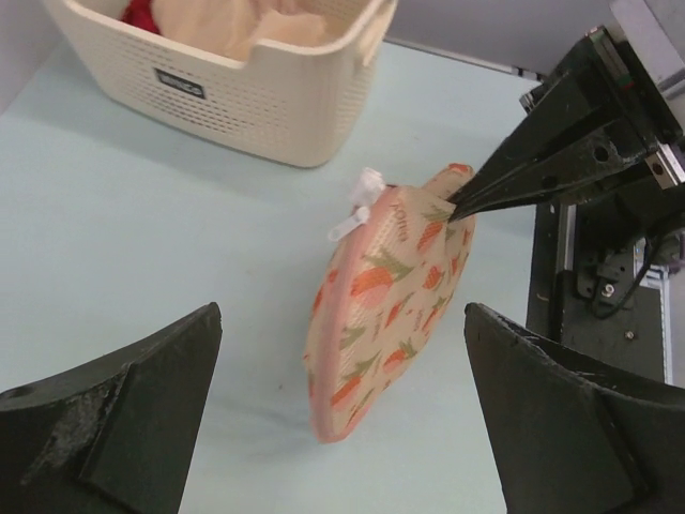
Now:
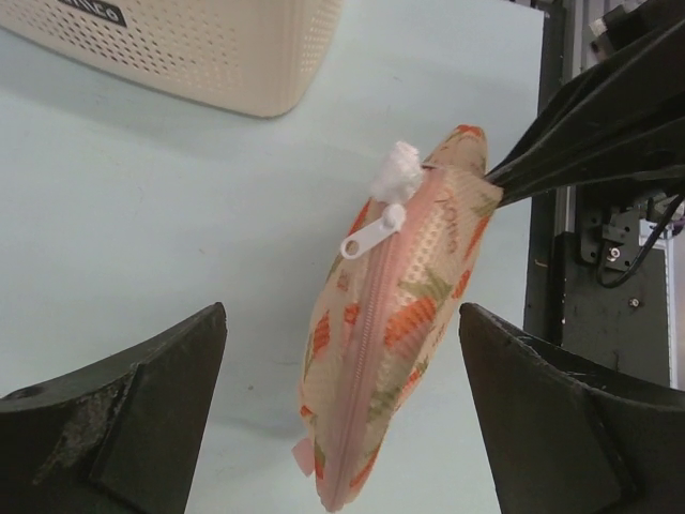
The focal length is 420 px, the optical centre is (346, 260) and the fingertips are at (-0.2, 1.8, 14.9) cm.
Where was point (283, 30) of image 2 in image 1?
[321, 102]
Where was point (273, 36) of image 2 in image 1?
[314, 106]
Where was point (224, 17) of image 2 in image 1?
[278, 93]
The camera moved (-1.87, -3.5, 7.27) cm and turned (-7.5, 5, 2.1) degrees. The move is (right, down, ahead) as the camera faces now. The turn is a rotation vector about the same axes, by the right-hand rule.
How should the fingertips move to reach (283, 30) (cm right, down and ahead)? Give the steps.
In image 1: (321, 102)
Lens distortion: small
Corrected for the turn = (321, 102) rotated by (7.5, -5, -2.1) degrees = (274, 35)
Disparity in x = 274 − 283 = -9 px, too small to triangulate
Estimated depth ≈ 31.9 cm
Right of the camera = (x − centre x) × depth / focal length = (283 − 346) × 31.9 / 420 = -4.8 cm
Down from the camera = (y − centre y) × depth / focal length = (30 − 260) × 31.9 / 420 = -17.5 cm
Offset = (right, down, depth) − fingertips = (-4.8, -17.5, 31.9) − (-0.2, 1.8, 14.9) = (-4.6, -19.3, 17.0) cm
Between the fingers? no
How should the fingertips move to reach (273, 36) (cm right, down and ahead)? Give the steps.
In image 1: (314, 106)
Lens distortion: small
Corrected for the turn = (314, 106) rotated by (7.5, -5, -2.1) degrees = (267, 40)
Disparity in x = 267 − 273 = -6 px, too small to triangulate
Estimated depth ≈ 32.3 cm
Right of the camera ≈ -5.7 cm
Down from the camera ≈ -17.4 cm
Offset = (right, down, depth) − fingertips = (-5.7, -17.4, 32.3) − (-0.2, 1.8, 14.9) = (-5.5, -19.2, 17.4) cm
Between the fingers? no
